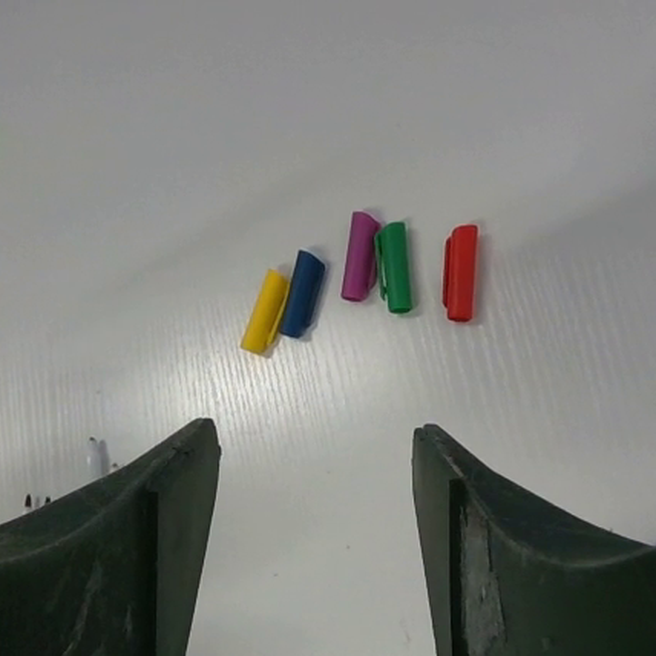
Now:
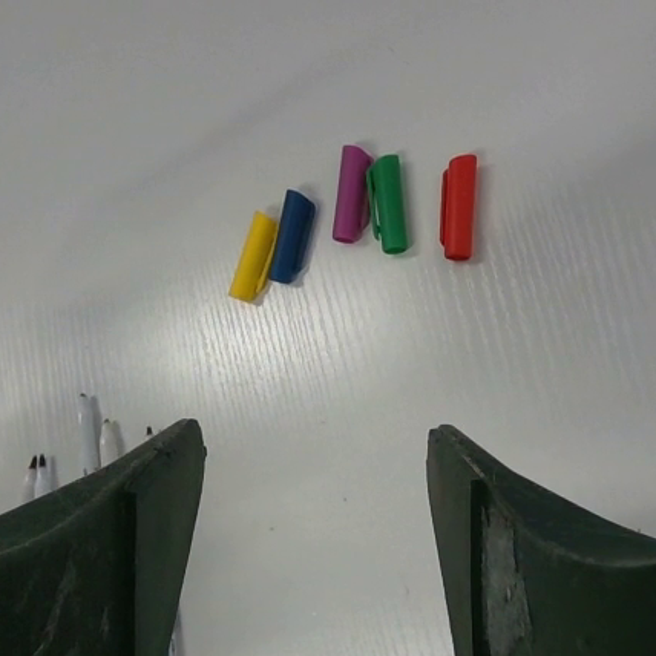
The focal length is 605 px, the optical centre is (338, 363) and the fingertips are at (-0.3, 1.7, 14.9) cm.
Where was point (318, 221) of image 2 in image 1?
[327, 280]
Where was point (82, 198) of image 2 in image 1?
[99, 251]
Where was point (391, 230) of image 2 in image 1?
[397, 291]
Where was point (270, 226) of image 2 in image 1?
[282, 283]
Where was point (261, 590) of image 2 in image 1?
[264, 637]
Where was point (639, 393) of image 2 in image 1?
[629, 450]
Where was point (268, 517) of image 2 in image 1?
[273, 563]
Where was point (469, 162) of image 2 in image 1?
[470, 232]
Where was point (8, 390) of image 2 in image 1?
[16, 430]
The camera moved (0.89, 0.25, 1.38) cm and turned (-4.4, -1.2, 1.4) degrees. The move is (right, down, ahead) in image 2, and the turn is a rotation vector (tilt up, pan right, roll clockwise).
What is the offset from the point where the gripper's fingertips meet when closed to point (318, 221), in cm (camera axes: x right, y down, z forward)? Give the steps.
Same point in image 1: (327, 280)
Lens distortion: small
With the camera's turn undone = (327, 280) rotated by (4.4, 1.2, -1.4) degrees = (337, 232)
Parallax in x = 337 − 318 = 19 px
Pixels from centre = 337 − 338 = -1 px
Depth = (focal length × move right − pixels from centre × move ahead) / parallax = (605 × 0.89 − (-1) × 1.38) / 19 = (538.45 − (-1.38)) / 19 = 539.83 / 19 = 28.4 cm
Right of the camera = (x − centre x) × depth / focal length = (318 − 338) × 28.4 / 605 = -0.9 cm
Down from the camera = (y − centre y) × depth / focal length = (221 − 363) × 28.4 / 605 = -6.7 cm
Offset = (right, down, depth) − fingertips = (-0.9, -6.7, 28.4) − (-0.3, 1.7, 14.9) = (-0.6, -8.4, 13.5) cm
Between the fingers? no
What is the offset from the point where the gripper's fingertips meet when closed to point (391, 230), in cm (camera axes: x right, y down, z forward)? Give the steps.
Same point in image 1: (397, 291)
Lens distortion: small
With the camera's turn undone = (397, 291) rotated by (4.4, 1.2, -1.4) degrees = (408, 242)
Parallax in x = 408 − 391 = 17 px
Pixels from centre = 408 − 338 = 70 px
Depth = (focal length × move right − pixels from centre × move ahead) / parallax = (605 × 0.89 − 70 × 1.38) / 17 = (538.45 − 96.6) / 17 = 441.85 / 17 = 26.0 cm
Right of the camera = (x − centre x) × depth / focal length = (391 − 338) × 26.0 / 605 = 2.3 cm
Down from the camera = (y − centre y) × depth / focal length = (230 − 363) × 26.0 / 605 = -5.7 cm
Offset = (right, down, depth) − fingertips = (2.3, -5.7, 26.0) − (-0.3, 1.7, 14.9) = (2.6, -7.4, 11.1) cm
Between the fingers? no
